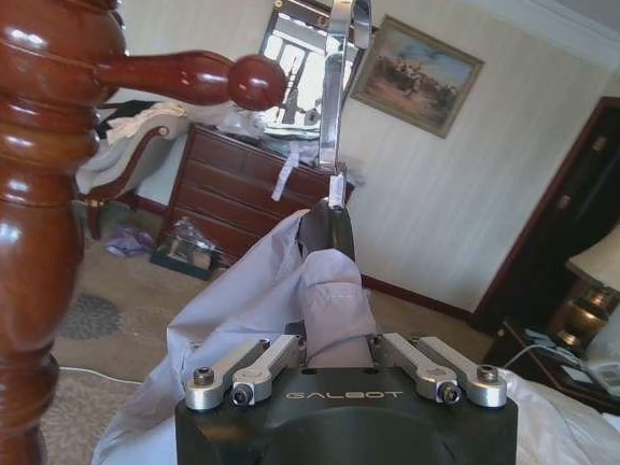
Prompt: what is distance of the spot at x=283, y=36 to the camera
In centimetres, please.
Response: 300 centimetres.

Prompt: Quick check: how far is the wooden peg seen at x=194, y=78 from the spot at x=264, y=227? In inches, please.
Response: 109 inches.

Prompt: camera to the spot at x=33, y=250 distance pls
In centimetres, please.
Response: 28 centimetres.

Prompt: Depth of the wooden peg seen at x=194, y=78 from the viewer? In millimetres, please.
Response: 229 millimetres.

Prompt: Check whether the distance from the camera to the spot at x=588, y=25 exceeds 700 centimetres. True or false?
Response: False.

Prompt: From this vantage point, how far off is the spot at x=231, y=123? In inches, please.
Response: 111 inches.

